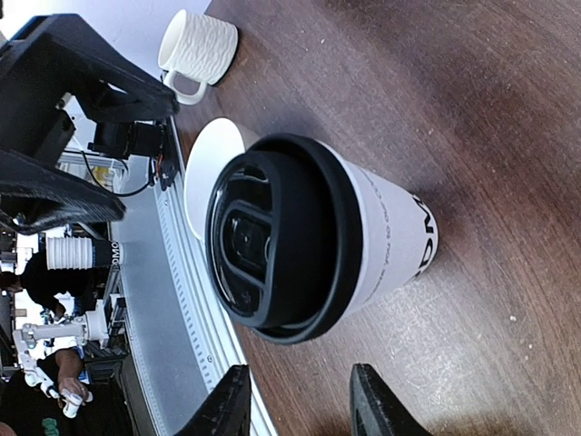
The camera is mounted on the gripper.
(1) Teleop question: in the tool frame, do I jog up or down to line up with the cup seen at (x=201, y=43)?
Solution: Move up.
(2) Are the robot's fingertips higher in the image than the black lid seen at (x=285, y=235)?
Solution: No.
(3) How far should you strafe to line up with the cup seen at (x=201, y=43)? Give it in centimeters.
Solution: Close to 12.6 centimeters left.
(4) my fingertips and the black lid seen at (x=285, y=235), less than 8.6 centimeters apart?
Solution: yes
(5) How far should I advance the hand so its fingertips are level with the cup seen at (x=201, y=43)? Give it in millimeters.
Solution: About 346 millimeters along the axis.
